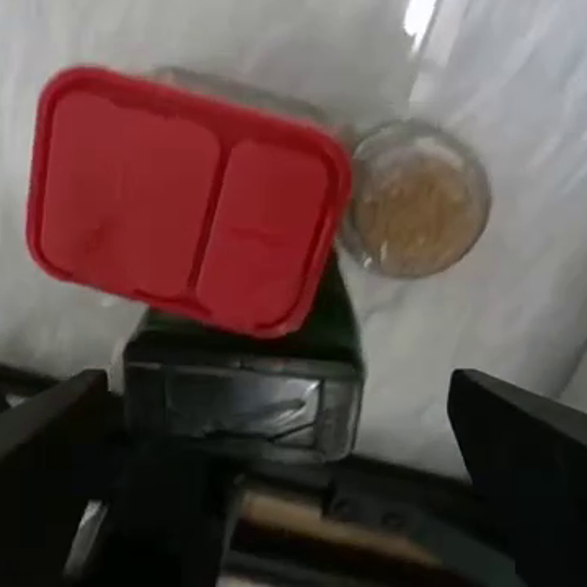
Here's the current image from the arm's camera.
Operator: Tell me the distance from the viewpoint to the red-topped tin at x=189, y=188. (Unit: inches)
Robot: 4.1 inches, roughly.
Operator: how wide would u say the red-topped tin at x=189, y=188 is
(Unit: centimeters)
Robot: Close to 4.4 centimeters.
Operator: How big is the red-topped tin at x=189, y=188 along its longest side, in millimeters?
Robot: Roughly 63 millimeters at its longest.
